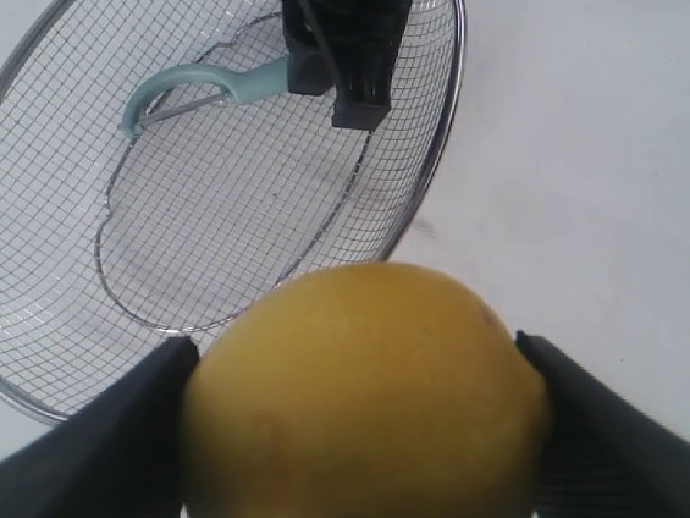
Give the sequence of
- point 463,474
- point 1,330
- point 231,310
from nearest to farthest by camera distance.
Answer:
point 463,474 → point 1,330 → point 231,310

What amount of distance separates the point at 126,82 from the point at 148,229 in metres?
0.088

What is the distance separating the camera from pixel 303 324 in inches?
3.73

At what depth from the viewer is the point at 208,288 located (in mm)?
333

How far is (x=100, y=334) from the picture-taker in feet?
1.072

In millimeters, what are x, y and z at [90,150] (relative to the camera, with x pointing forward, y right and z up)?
(342, -145, 62)

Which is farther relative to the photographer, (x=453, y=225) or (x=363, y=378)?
(x=453, y=225)

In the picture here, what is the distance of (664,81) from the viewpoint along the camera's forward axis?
0.351 m

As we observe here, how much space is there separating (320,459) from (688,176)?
32.9cm

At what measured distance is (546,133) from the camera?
1.136 ft

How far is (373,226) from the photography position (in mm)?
333

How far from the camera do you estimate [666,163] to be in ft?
1.109

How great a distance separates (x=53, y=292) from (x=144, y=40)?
0.151 m

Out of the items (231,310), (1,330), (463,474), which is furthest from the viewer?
(231,310)

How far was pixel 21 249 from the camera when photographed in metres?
0.316

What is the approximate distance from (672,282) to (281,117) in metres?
0.234

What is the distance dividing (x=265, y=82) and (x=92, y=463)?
28.4 cm

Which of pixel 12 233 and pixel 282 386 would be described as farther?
pixel 12 233

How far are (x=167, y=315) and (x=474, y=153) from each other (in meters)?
0.195

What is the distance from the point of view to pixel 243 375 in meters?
0.093

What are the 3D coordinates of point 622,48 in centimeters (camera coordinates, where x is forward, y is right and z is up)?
(35.8, 16.8, 12.7)

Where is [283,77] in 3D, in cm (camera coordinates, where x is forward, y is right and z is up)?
(33.0, -3.4, 10.1)

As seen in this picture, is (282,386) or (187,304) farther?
(187,304)
